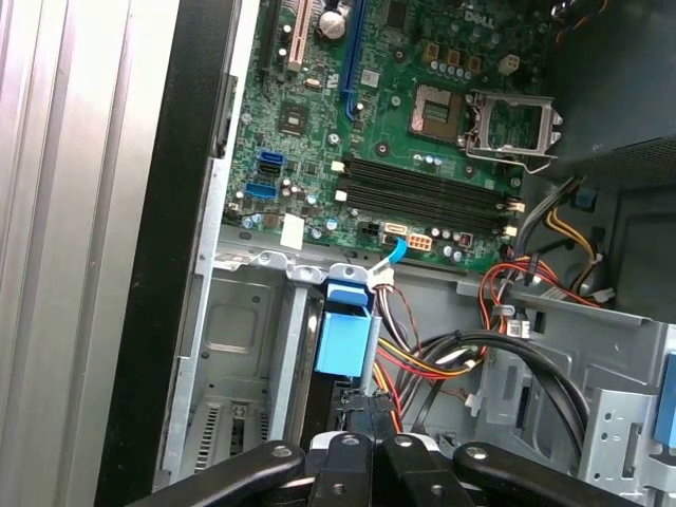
Q: If I'm looking through this camera, how far away is the point at x=8, y=286?
A: 12 in
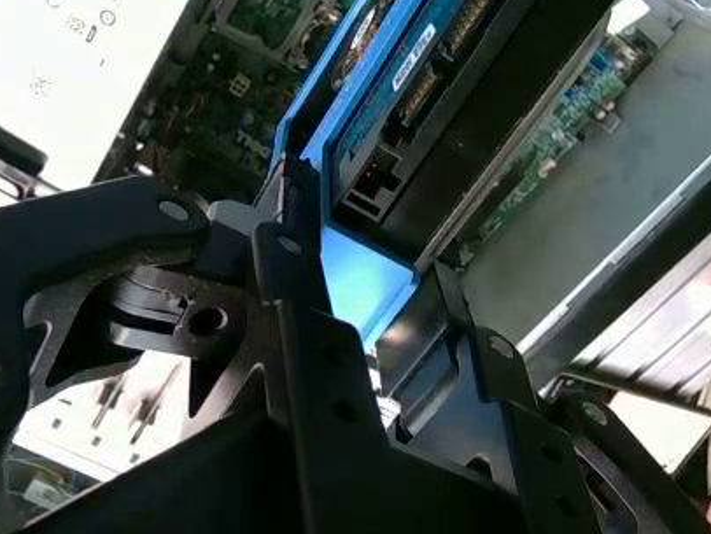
Q: If I'm looking through this camera, how far away is the point at x=703, y=16?
A: 14 in
